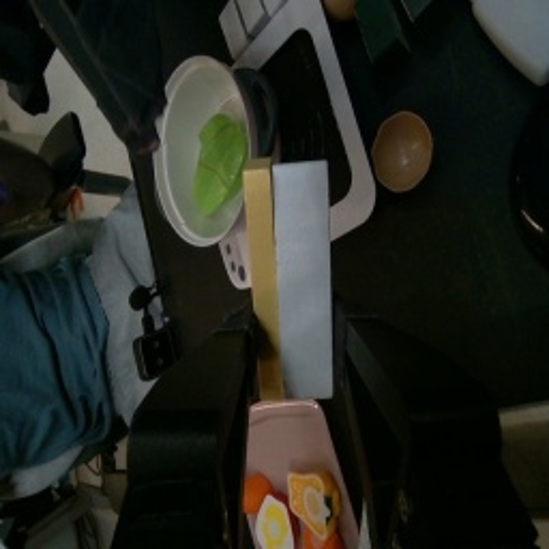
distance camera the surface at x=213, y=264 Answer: 0.388 metres.
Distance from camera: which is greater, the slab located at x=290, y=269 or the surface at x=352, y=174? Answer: The surface at x=352, y=174.
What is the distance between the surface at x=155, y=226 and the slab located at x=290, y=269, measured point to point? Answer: 0.364 metres.
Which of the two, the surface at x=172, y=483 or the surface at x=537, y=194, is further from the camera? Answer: The surface at x=537, y=194.
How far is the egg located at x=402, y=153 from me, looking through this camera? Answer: 0.256 metres.
